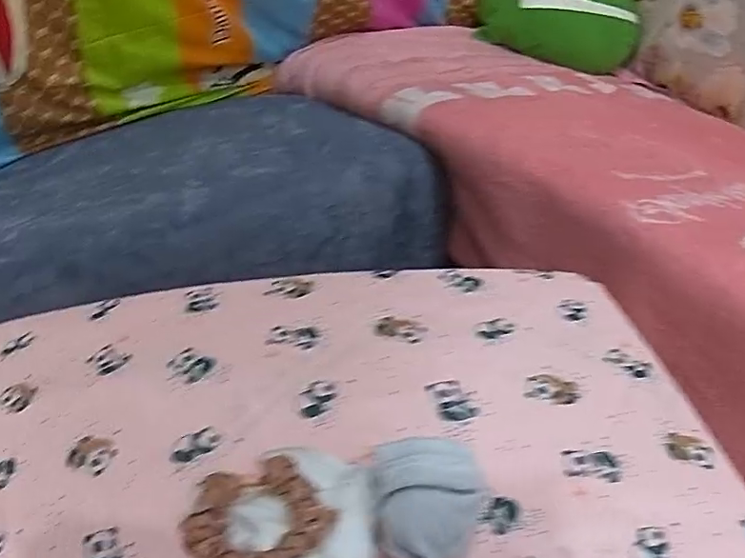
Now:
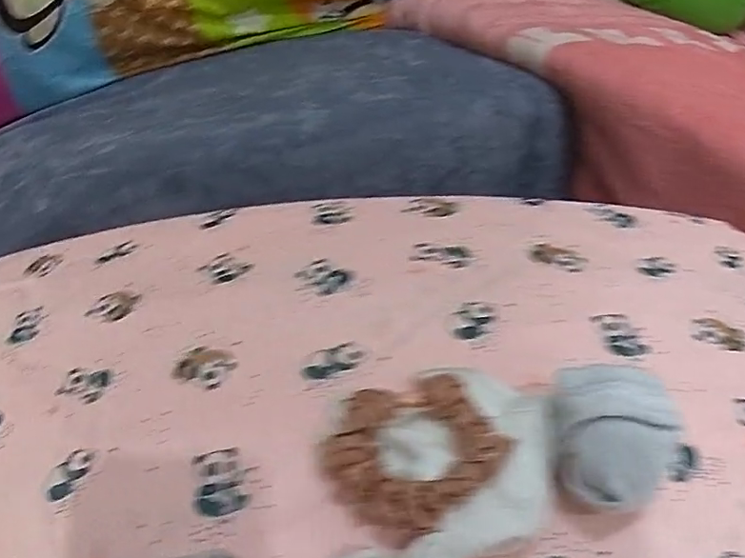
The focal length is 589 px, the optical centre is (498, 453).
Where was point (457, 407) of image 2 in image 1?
[291, 483]
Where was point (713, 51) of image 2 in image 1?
[587, 95]
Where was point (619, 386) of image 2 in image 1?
[423, 458]
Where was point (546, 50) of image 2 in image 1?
[417, 111]
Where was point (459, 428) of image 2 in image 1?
[292, 502]
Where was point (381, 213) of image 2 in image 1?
[244, 298]
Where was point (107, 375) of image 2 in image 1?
[12, 463]
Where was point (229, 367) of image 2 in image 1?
[111, 454]
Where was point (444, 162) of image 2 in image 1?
[319, 231]
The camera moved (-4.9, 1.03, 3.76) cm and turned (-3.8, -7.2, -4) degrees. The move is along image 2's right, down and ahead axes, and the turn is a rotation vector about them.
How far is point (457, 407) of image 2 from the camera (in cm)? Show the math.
In image 1: (291, 483)
Lens distortion: too large to triangulate
Depth ≈ 24.8 cm
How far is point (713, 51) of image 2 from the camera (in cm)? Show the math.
In image 1: (587, 95)
Lens distortion: too large to triangulate
Depth ≈ 70.6 cm
